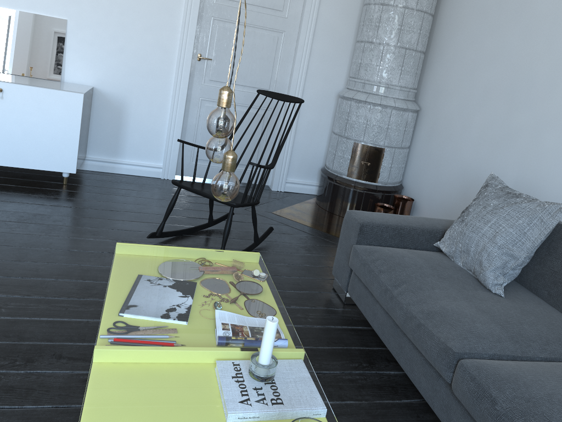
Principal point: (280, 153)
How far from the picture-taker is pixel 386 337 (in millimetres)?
2152

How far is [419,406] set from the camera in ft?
6.32

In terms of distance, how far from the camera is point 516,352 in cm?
175

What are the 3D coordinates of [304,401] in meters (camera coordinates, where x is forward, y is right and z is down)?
(10.45, 0.52, 5.36)

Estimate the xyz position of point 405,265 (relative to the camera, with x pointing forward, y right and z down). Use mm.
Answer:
(2320, 597, 539)

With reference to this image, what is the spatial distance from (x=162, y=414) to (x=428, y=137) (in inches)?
320

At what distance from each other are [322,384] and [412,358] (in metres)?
0.38

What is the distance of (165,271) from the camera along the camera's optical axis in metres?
9.72

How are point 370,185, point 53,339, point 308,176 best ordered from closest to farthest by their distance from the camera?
point 53,339
point 370,185
point 308,176

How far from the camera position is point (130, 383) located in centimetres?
914

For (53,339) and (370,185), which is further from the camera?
(370,185)

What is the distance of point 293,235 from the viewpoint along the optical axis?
3565mm

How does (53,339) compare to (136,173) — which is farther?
(136,173)

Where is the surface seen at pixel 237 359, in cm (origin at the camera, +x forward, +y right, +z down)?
(1029, -93, 438)

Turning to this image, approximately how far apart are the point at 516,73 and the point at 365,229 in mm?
1587

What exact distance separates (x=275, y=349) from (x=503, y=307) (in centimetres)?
940

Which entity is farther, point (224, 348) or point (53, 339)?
point (224, 348)

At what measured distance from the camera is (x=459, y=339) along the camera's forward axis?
5.71 ft

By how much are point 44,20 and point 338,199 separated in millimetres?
2832

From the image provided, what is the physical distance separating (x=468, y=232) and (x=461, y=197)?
128 cm

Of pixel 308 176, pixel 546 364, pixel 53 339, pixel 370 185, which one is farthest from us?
pixel 308 176

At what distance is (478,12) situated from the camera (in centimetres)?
366

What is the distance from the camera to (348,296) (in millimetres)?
2744
